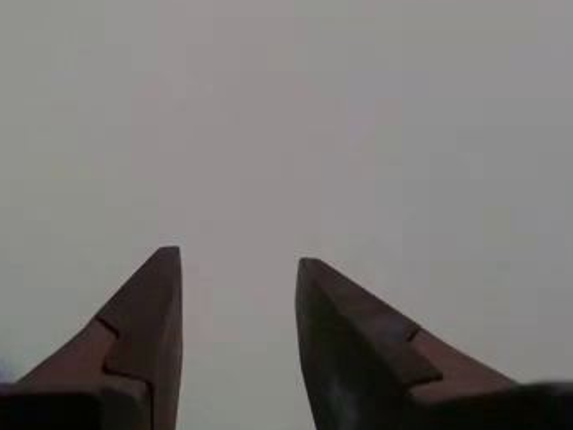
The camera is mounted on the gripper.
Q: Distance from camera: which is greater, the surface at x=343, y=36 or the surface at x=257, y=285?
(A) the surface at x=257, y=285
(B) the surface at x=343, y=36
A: (B)
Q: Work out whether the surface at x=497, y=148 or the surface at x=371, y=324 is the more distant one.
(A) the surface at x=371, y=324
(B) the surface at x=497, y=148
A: (B)
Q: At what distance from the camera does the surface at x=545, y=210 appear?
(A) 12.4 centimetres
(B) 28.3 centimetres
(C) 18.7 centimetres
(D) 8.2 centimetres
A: (B)
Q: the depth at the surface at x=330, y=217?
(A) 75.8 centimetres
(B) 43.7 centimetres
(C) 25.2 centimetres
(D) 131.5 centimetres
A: (C)
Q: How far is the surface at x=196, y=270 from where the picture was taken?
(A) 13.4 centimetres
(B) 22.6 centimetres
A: (B)
